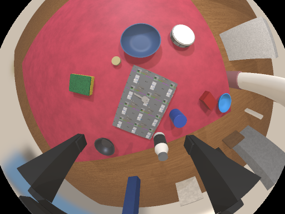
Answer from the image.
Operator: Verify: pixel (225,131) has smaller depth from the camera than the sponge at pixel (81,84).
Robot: No.
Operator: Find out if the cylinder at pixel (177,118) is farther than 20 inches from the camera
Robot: No.
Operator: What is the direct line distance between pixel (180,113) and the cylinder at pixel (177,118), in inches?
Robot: 0.7 inches.
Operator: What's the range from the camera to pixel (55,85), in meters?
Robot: 0.326 meters.
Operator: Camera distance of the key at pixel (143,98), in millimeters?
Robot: 310 millimeters.
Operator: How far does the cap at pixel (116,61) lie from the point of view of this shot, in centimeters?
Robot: 28.5 centimeters.
